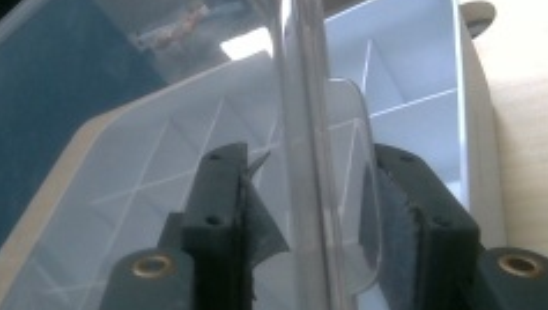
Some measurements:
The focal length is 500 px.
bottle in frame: False
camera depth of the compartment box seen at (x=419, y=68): 13 inches
